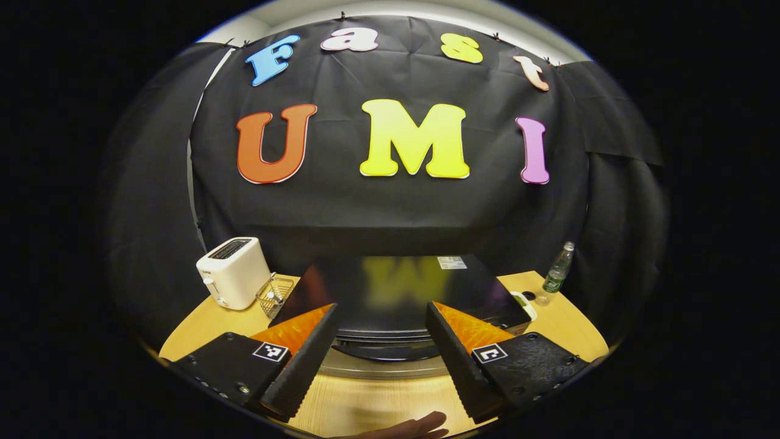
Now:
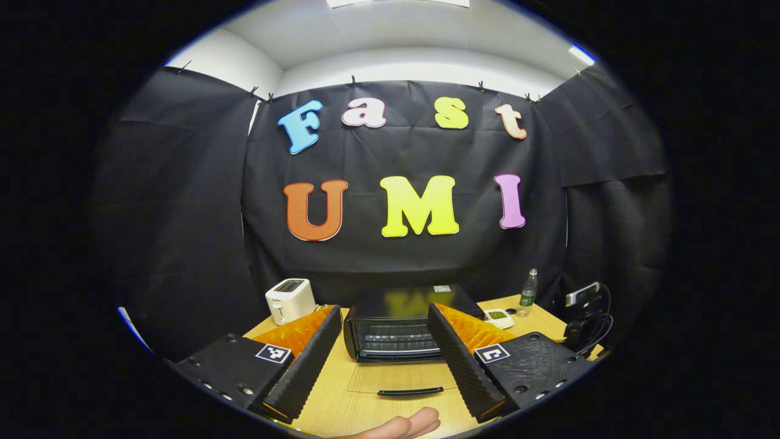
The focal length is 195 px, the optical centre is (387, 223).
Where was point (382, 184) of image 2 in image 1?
[364, 107]
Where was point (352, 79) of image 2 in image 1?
[341, 15]
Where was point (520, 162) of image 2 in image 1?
[544, 112]
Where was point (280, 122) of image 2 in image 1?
[248, 59]
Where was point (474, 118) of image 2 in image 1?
[489, 58]
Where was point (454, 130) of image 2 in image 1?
[466, 63]
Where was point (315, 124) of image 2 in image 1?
[287, 54]
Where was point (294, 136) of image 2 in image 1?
[259, 69]
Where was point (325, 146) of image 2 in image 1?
[295, 72]
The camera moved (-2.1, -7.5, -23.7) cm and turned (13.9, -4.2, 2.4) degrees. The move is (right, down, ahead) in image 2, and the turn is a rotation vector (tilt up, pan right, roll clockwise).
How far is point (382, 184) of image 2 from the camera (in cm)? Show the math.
Same point in image 1: (364, 107)
Lens distortion: too large to triangulate
Estimated depth ≈ 80.1 cm
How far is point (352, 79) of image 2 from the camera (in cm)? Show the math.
Same point in image 1: (341, 15)
Lens distortion: too large to triangulate
Estimated depth ≈ 81.0 cm
